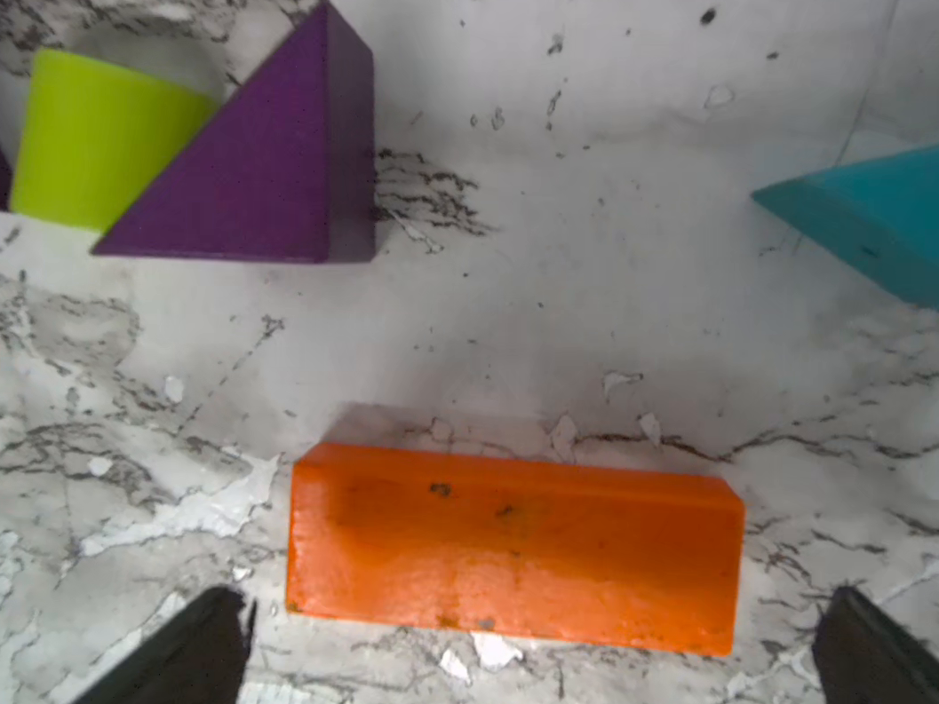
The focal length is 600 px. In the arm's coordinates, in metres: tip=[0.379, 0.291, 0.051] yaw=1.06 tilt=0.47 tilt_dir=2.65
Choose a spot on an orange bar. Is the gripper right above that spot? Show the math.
Orange bar: pixel (440, 541)
Spot straight below the gripper: (543, 575)
Gap right in the picture ≈ -0.020 m
Gap up in the picture ≈ 0.006 m
Picture right, in the arm's axes = (cos(yaw), sin(yaw)) = (cos(1.06), sin(1.06)) = (0.489, 0.872)
Picture up, in the arm's axes = (-sin(yaw), cos(yaw)) = (-0.872, 0.489)
Move = gap right × picture right + gap up × picture up = -0.020 × (0.489, 0.872) + 0.006 × (-0.872, 0.489) = (-0.015, -0.015) m
Goal = tip + move = (0.379, 0.291) + (-0.015, -0.015) = (0.364, 0.276) m
Distance to move = √((-0.015)² + (-0.015)²) = 0.021 m
Lined up (within 0.02 m)? 0.021 ≥ 0.02, so no
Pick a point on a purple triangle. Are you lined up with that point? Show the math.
Purple triangle: pixel (262, 193)
Spot straight below the gripper: (543, 575)
Gap right in the picture ≈ -0.048 m
Gap up in the picture ≈ 0.067 m
Picture right, in the arm's axes = (cos(yaw), sin(yaw)) = (cos(1.06), sin(1.06)) = (0.489, 0.872)
Picture up, in the arm's axes = (-sin(yaw), cos(yaw)) = (-0.872, 0.489)
Move = gap right × picture right + gap up × picture up = -0.048 × (0.489, 0.872) + 0.067 × (-0.872, 0.489) = (-0.082, -0.009) m
Goal = tip + move = (0.379, 0.291) + (-0.082, -0.009) = (0.297, 0.282) m
Distance to move = √((-0.082)² + (-0.009)²) = 0.082 m
Lined up (within 0.02 m)? 0.082 ≥ 0.02, so no
